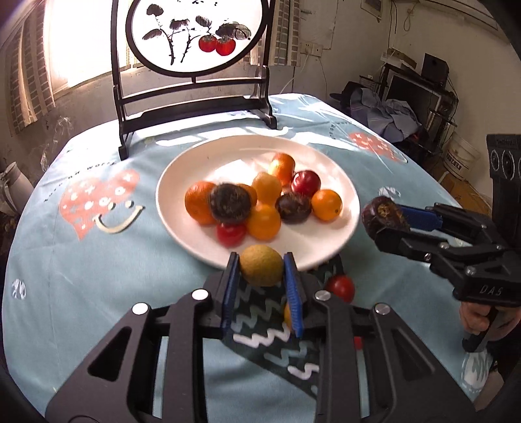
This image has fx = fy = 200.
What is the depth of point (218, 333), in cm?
6.5
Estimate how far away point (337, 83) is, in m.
1.147
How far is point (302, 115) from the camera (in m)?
0.507
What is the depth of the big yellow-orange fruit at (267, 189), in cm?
23.2
